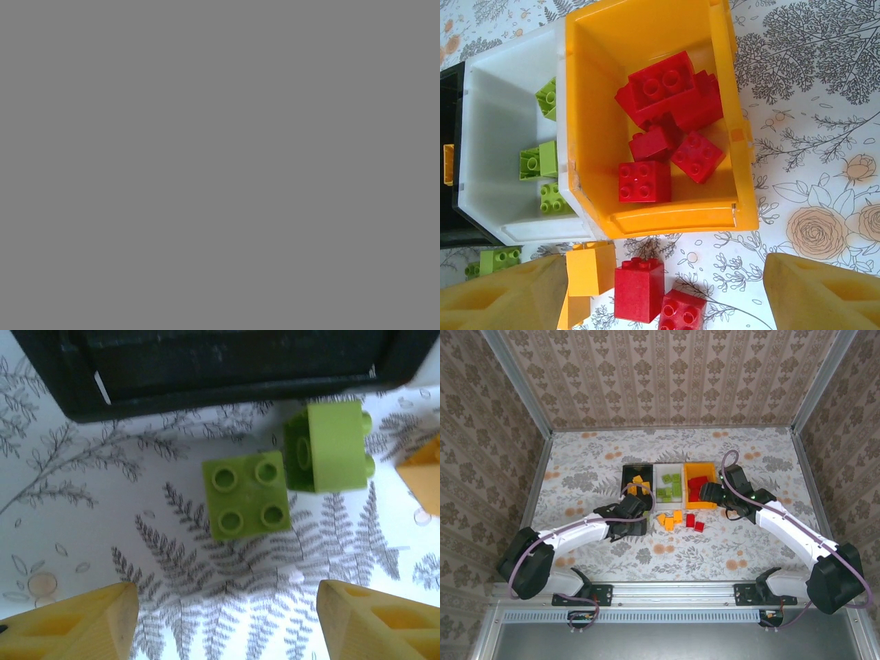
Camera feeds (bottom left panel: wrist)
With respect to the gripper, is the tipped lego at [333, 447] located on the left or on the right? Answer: right
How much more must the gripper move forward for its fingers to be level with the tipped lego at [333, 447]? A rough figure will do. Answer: 0.02 m
